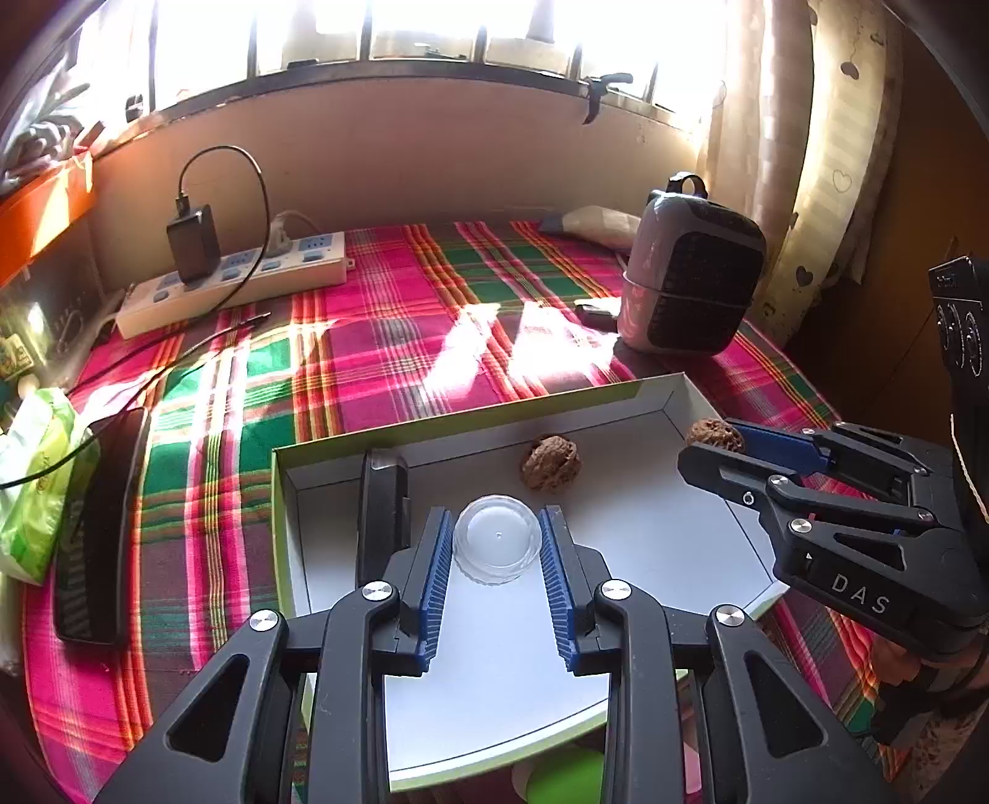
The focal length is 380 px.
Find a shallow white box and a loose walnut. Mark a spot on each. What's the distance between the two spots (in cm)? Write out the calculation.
Shallow white box: pixel (476, 416), depth ~ 18.3 cm
Loose walnut: pixel (551, 472), depth ~ 17.7 cm
Offset in the image plane ~ 4.4 cm
Depth offset = 18.3 - 17.7 = 0.6 cm
Distance = sqrt(offset in the image plane**2 + depth offset**2) = sqrt(4.4**2 + 0.6**2) = 4.4 cm
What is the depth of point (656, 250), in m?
0.223
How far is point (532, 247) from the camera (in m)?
0.409
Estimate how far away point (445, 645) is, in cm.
13.8
